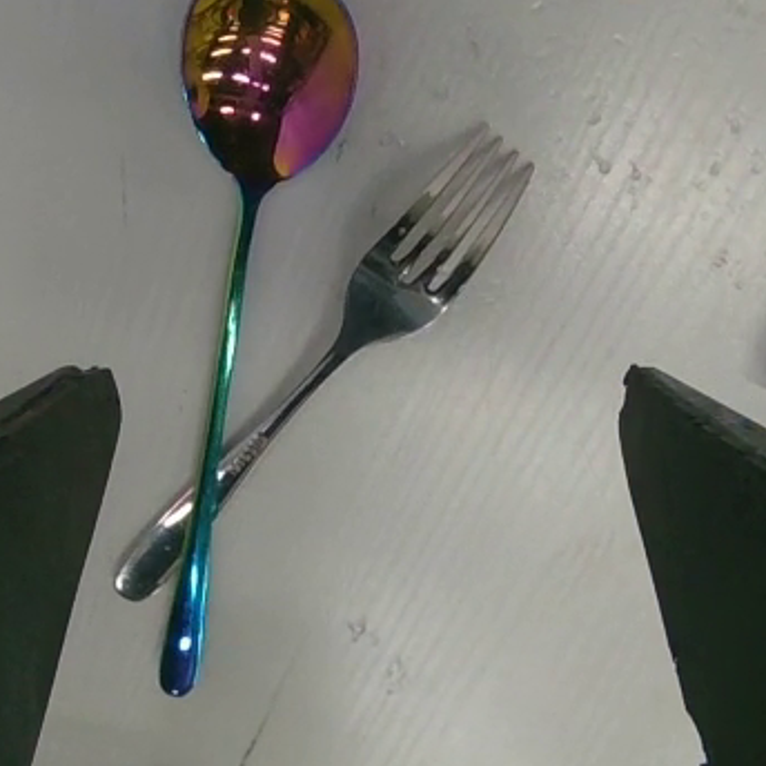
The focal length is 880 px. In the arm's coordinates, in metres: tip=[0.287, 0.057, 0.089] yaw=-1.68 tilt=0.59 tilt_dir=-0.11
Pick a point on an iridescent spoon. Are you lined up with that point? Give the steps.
Iridescent spoon: pixel (268, 36)
Spot straight below the gripper: (365, 282)
Offset right in the picture ≈ -0.019 m
Offset up in the picture ≈ 0.057 m
Picture right, in the arm's axes = (cos(yaw), sin(yaw)) = (cos(-1.68), sin(-1.68)) = (-0.109, -0.994)
Picture up, in the arm's axes = (-sin(yaw), cos(yaw)) = (0.994, -0.109)
Move = offset right · picture right + offset up · picture up = -0.019 · (-0.109, -0.994) + 0.057 · (0.994, -0.109) = (0.059, 0.013) m
New position = tip + move = (0.287, 0.057) + (0.059, 0.013) = (0.346, 0.070) m
Distance to move = √(0.059² + 0.013²) = 0.060 m
Lined up (within 0.02 m)? 0.060 ≥ 0.02, so no
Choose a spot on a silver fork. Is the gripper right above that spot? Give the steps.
Silver fork: pixel (413, 272)
Spot straight below the gripper: (365, 282)
Offset right in the picture ≈ 0.012 m
Offset up in the picture ≈ 0.002 m
Picture right, in the arm's axes = (cos(yaw), sin(yaw)) = (cos(-1.68), sin(-1.68)) = (-0.109, -0.994)
Picture up, in the arm's axes = (-sin(yaw), cos(yaw)) = (0.994, -0.109)
Move = offset right · picture right + offset up · picture up = 0.012 · (-0.109, -0.994) + 0.002 · (0.994, -0.109) = (0.001, -0.012) m
New position = tip + move = (0.287, 0.057) + (0.001, -0.012) = (0.288, 0.045) m
Distance to move = √(0.001² + (-0.012)²) = 0.012 m
Lined up (within 0.02 m)? 0.012 < 0.02, so yes
